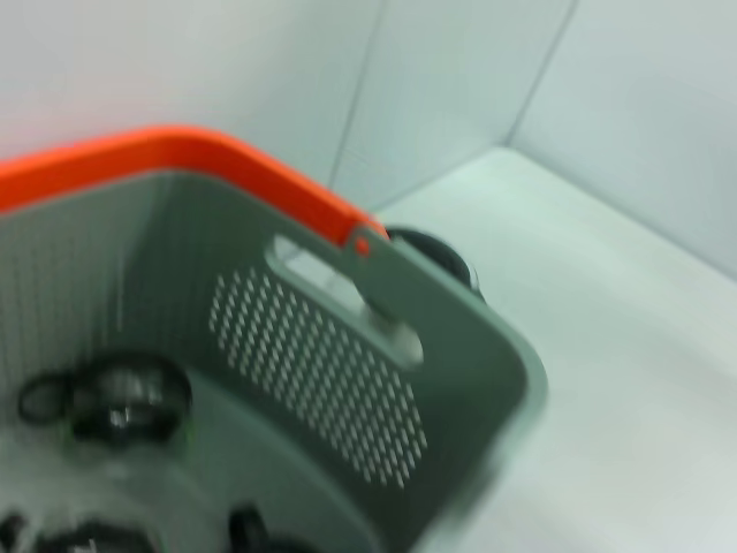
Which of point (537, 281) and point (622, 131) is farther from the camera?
point (622, 131)

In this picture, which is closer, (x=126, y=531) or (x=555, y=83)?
(x=126, y=531)

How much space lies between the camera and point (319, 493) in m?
0.454

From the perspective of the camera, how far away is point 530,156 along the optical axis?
0.904 metres

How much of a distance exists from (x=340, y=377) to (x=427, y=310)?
8.9 cm

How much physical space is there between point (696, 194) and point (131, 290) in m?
0.649

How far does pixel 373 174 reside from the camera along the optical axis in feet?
2.168

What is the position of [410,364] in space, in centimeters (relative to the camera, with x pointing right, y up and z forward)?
(2.7, -4.6, 38.5)

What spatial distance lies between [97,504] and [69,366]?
0.085 meters

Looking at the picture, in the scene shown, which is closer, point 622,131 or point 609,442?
point 609,442

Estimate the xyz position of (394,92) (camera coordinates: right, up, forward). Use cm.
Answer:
(2.8, 16.0, 59.4)

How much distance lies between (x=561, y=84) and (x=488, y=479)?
68.5cm

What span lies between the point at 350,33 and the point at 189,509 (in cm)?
33.4

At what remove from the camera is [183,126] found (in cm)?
42.0

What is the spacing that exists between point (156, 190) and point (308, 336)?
0.400ft

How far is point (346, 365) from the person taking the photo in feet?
1.361

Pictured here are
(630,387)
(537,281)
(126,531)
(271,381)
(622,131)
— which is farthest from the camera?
(622,131)

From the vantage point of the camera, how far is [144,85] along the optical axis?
37.9 centimetres

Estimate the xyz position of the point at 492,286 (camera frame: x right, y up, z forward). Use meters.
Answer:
(0.126, -0.005, 0.677)

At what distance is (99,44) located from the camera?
0.342m

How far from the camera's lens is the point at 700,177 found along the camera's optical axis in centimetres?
79.4

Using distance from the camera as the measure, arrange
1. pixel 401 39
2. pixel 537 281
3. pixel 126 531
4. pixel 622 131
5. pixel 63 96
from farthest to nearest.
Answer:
pixel 622 131 > pixel 537 281 > pixel 401 39 > pixel 126 531 > pixel 63 96

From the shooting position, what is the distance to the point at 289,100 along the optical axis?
1.598ft
